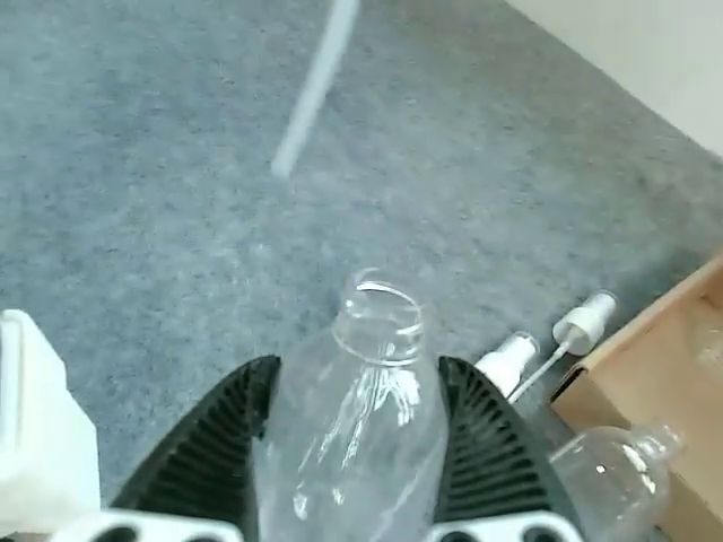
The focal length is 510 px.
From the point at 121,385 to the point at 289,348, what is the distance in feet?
0.265

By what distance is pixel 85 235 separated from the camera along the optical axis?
29.5 centimetres

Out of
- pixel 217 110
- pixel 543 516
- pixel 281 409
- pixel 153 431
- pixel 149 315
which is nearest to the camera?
pixel 543 516

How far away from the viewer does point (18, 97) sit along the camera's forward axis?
1.199 feet

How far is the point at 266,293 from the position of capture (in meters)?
0.287

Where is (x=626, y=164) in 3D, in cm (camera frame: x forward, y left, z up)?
(41.0, -20.2, 8.6)

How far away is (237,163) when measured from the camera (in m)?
0.351

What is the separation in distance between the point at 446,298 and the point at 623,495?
0.441 feet

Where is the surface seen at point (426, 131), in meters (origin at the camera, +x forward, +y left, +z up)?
(0.402, -0.041, 0.111)

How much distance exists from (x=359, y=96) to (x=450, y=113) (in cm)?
7.6

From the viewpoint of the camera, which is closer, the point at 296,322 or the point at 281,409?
the point at 281,409

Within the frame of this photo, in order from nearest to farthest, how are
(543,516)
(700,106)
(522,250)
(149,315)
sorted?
(543,516) < (149,315) < (522,250) < (700,106)

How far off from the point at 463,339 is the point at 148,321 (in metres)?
0.170

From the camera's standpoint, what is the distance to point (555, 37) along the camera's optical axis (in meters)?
0.530

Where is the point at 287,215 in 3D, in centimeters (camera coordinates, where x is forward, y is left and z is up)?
(32.7, 5.6, 3.6)

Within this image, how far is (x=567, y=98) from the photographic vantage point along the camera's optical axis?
1.508ft

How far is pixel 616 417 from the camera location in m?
0.232

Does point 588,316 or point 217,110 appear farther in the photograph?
point 217,110

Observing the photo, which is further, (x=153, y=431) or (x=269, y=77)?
(x=269, y=77)

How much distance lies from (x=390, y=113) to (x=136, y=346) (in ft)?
0.856

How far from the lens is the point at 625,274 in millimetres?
334

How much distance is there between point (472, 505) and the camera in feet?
0.280

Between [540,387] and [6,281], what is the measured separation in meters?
0.289
